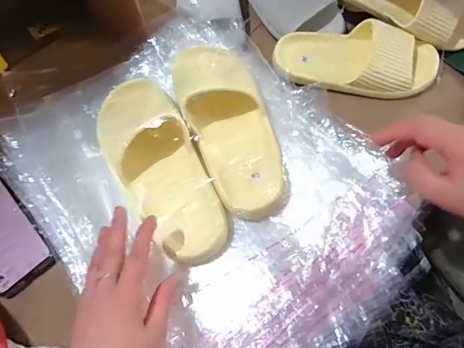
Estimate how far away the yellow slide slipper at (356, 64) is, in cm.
54.0
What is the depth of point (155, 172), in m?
0.394
